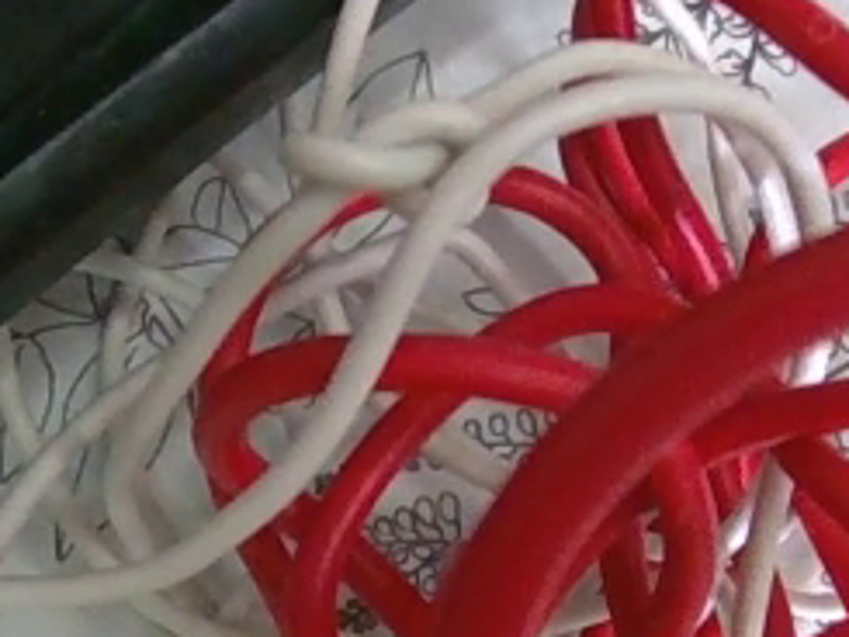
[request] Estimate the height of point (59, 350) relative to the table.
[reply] 0.0 cm
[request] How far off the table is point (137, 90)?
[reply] 3.2 cm
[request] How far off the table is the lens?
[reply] 10.4 cm
